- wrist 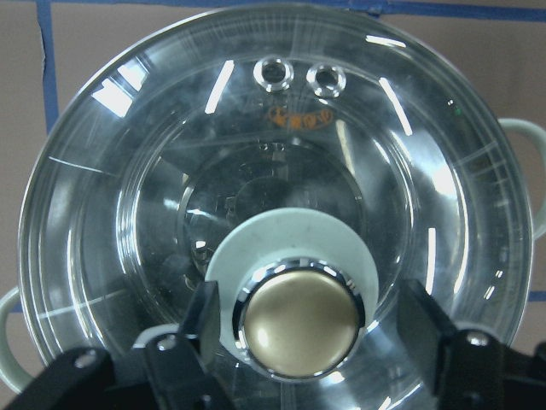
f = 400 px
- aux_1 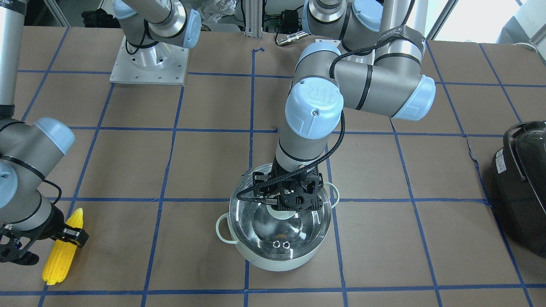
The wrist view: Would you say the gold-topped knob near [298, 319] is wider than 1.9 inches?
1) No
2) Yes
1
